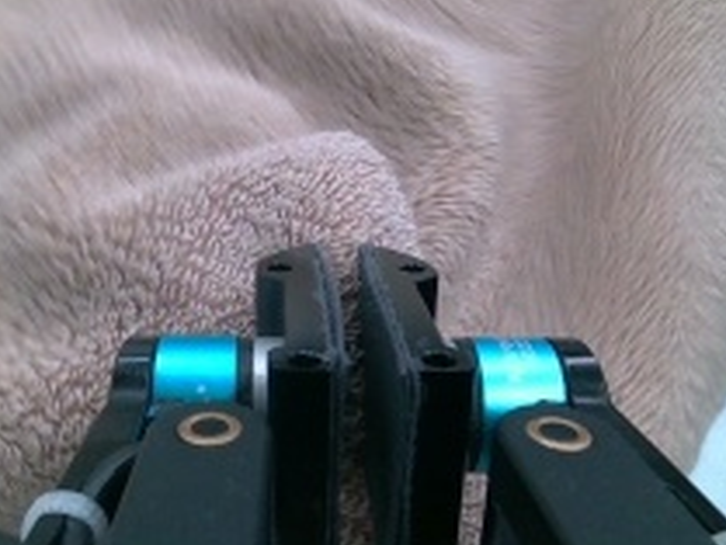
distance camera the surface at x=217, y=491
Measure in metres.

The depth is 0.061 m.

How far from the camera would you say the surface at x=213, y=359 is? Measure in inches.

It's 3.4 in away.

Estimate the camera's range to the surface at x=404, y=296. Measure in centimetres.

Depth: 9.9 cm.

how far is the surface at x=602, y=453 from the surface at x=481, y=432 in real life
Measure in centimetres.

I get 1.6 cm.

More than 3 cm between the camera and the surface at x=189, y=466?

yep

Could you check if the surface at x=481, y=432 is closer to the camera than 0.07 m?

nope

